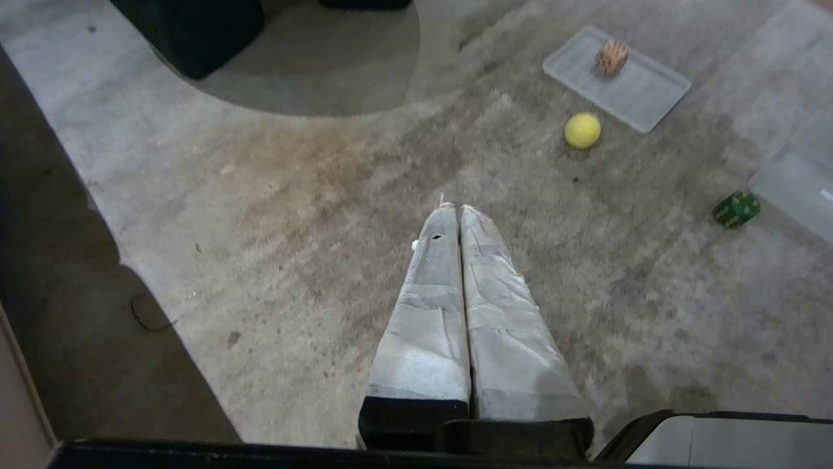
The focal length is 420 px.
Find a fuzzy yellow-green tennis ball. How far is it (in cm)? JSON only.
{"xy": [582, 129], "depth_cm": 79.4}
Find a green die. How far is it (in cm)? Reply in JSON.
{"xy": [736, 210], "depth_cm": 71.8}
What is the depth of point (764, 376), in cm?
65.2
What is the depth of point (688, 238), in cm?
75.0
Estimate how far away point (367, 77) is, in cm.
93.5
